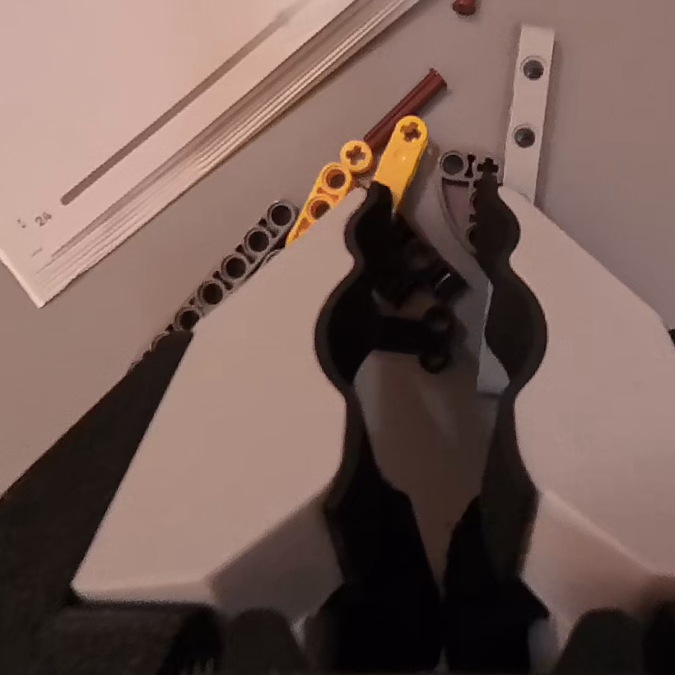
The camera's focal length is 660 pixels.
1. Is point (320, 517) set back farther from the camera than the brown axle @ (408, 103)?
no
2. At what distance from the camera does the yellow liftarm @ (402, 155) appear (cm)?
Somewhere near 14.7 cm.
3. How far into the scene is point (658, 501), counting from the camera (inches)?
The camera is 2.7 in from point (658, 501).
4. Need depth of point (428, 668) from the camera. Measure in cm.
It's 15.9 cm away.
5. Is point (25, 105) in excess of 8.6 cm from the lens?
yes
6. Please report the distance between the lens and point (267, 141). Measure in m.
I'd say 0.162 m.
